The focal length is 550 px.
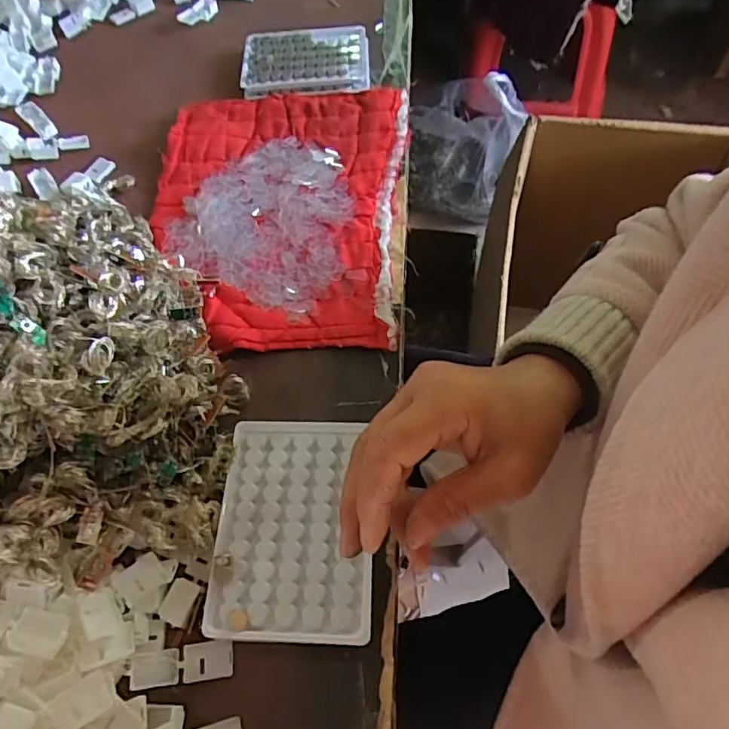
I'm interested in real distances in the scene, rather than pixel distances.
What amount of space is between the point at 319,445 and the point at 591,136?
0.743m

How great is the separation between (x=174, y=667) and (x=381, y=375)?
0.224m

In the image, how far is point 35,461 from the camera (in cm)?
32.3

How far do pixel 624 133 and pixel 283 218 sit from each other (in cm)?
64.1

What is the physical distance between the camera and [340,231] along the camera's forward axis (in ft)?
1.531

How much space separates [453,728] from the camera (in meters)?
0.482

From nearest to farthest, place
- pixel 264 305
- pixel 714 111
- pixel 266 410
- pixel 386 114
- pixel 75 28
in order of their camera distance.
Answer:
1. pixel 266 410
2. pixel 264 305
3. pixel 386 114
4. pixel 75 28
5. pixel 714 111

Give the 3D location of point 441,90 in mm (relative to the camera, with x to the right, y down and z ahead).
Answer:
(200, -714, 1421)

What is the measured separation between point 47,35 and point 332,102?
15.18 inches

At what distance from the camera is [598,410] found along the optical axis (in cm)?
30.1

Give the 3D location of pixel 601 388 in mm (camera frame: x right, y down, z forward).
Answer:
(129, 13, 296)

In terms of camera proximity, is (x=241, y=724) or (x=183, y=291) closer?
(x=241, y=724)

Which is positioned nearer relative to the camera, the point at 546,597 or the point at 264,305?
the point at 546,597

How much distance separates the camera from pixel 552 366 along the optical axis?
0.966 feet

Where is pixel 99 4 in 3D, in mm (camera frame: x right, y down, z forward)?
(-330, -448, 679)

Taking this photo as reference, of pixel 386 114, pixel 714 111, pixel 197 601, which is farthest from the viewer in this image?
pixel 714 111

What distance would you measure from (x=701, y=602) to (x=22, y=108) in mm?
720

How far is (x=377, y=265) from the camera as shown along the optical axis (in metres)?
0.447

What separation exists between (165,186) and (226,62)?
0.795ft

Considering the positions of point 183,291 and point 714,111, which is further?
point 714,111

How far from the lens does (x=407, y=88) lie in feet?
1.847

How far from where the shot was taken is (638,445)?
22.2cm

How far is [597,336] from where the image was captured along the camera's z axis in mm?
305
